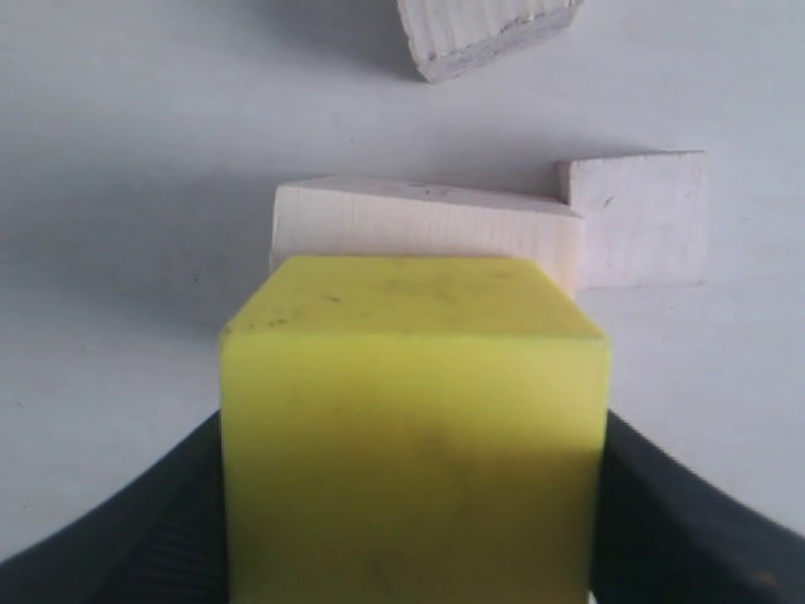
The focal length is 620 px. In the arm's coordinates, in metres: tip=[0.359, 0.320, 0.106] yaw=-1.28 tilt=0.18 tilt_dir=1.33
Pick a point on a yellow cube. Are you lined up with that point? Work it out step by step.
Yellow cube: at (415, 403)
Where the gripper would land: (407, 452)
Error right in the picture ≈ 0.003 m
Error up in the picture ≈ 0.020 m
Picture right, in the arm's axes = (cos(yaw), sin(yaw)) = (cos(-1.28), sin(-1.28)) = (0.287, -0.958)
Picture up, in the arm's axes = (-sin(yaw), cos(yaw)) = (0.958, 0.287)
Move = error right × picture right + error up × picture up = 0.003 × (0.287, -0.958) + 0.020 × (0.958, 0.287) = (0.020, 0.003) m
Target = tip + move = (0.359, 0.320) + (0.020, 0.003) = (0.379, 0.323) m
Length of the move = √(0.020² + 0.003²) = 0.02022 m
Lined up (within 0.02 m)? 0.02022 ≥ 0.02, so no
